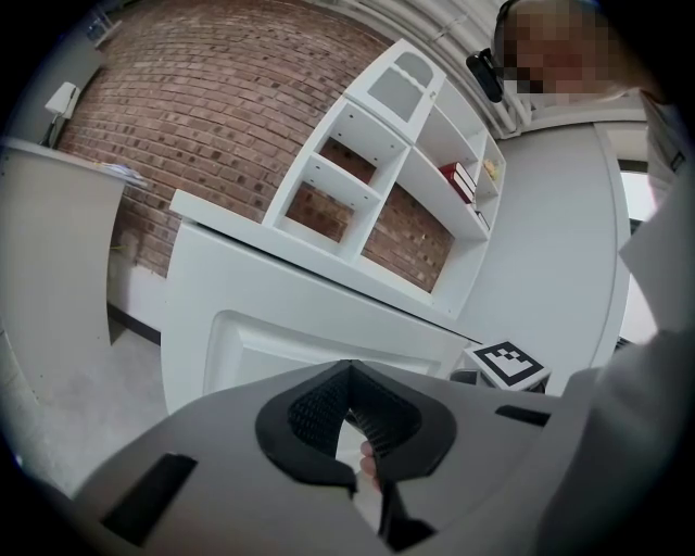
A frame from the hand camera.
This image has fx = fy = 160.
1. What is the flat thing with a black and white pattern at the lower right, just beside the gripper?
It is a square printed marker with a blocky black and white pattern.
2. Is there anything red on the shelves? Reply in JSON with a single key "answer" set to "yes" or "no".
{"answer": "yes"}
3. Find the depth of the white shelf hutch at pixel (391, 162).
Approx. 563 mm
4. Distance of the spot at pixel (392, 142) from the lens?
Approx. 493 mm
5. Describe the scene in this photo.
A wide-angle camera looks past a grey and black gripper at a white cabinet with open shelves, standing against a brick wall. A person with a blurred face is at the upper right, and a pale grey panel stands beside the shelves. Part of another light-coloured piece of furniture is on the left.
